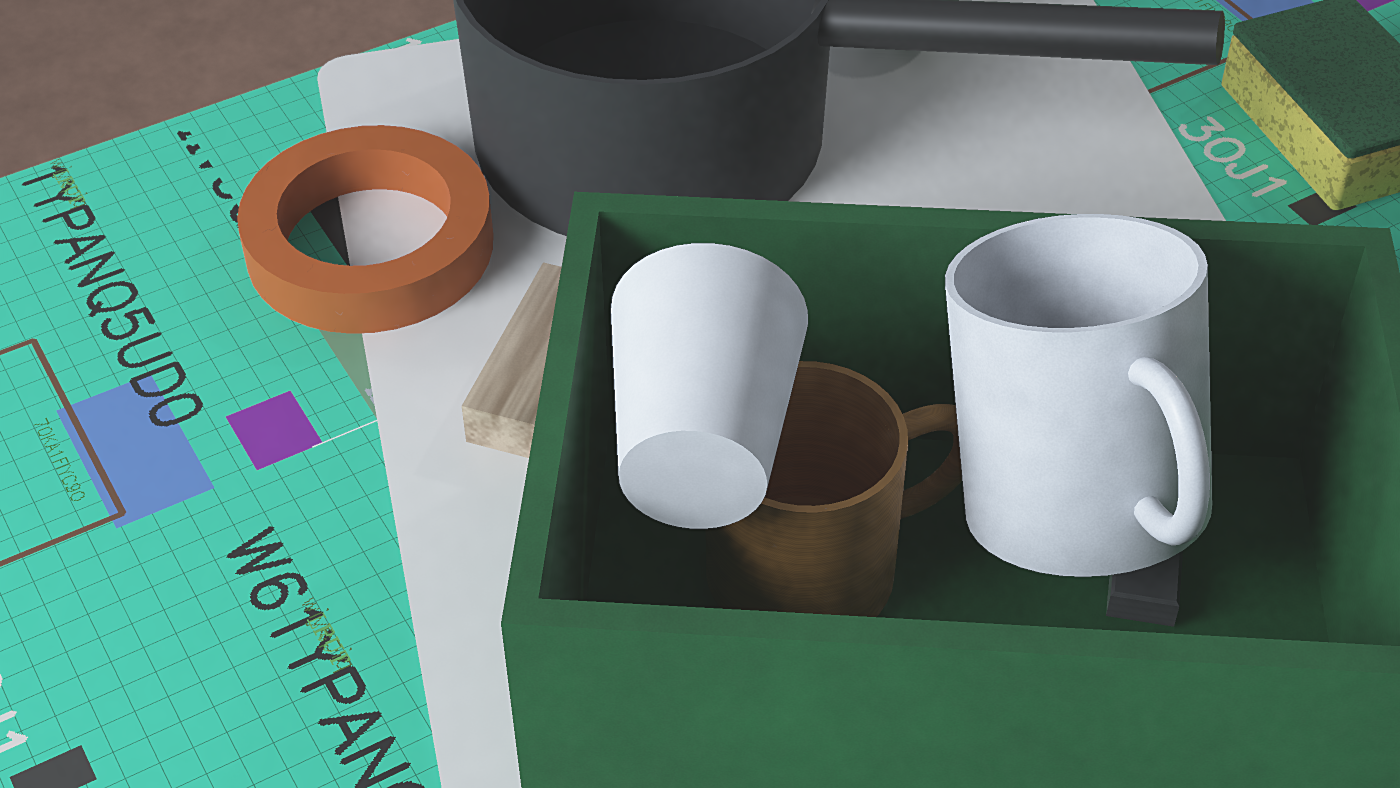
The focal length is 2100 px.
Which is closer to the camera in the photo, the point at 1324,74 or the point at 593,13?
the point at 1324,74

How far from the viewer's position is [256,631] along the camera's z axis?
0.795 meters

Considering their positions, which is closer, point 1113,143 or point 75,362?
point 75,362

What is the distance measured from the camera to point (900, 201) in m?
0.957

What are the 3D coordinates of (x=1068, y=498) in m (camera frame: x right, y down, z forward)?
(0.126, 0.036, 0.719)

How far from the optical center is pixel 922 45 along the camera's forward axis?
2.923 ft

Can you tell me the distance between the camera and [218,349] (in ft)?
2.939

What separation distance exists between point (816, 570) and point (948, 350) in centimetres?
11.6

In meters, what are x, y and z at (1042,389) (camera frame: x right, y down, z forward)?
(0.114, -0.002, 0.700)

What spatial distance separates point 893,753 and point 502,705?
6.33 inches

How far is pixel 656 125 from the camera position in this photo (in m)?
0.882

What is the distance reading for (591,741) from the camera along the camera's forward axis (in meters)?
0.691

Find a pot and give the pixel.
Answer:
(738, 106)

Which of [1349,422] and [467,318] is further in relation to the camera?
[467,318]

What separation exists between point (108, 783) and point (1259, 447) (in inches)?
18.17

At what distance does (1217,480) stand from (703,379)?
259 mm

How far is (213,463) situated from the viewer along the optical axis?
2.795ft

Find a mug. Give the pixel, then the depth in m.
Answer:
(823, 468), 0.814 m

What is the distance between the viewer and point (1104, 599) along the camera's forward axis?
0.798 metres
